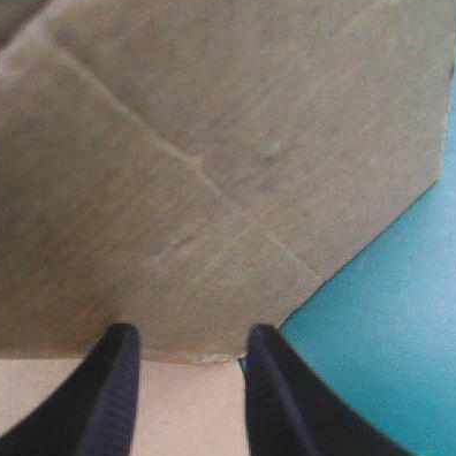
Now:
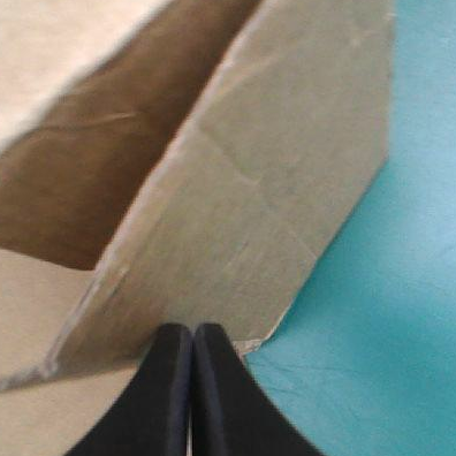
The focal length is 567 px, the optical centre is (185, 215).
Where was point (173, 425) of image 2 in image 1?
on the gripper
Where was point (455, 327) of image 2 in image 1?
out of view
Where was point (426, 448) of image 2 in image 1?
out of view
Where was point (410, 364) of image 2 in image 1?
out of view
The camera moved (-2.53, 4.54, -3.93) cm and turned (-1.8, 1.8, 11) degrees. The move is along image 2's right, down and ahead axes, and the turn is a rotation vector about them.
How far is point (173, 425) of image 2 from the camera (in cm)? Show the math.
Match in image 1: it moves with the camera, so can't triangulate
Estimated depth ≈ 8.1 cm
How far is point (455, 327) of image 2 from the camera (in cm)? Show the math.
Match in image 1: out of view, so can't triangulate
Estimated depth ≈ 23.4 cm
